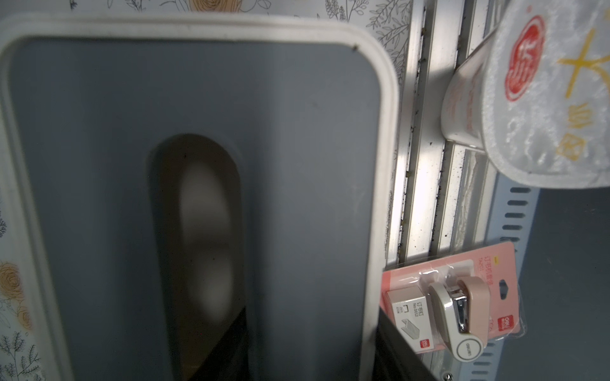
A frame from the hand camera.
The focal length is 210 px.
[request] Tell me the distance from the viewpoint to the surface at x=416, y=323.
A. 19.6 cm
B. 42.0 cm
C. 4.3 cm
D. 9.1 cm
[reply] A.
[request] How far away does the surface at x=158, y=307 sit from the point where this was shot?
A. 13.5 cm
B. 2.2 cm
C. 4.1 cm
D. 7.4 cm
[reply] D.
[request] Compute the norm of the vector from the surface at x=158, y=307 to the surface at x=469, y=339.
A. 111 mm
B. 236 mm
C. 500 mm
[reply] B.
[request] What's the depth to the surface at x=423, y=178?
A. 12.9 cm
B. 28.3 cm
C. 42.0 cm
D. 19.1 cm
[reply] D.
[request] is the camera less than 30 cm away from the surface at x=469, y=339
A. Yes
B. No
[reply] A.
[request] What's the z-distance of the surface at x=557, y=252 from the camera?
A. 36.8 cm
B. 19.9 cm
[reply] B.
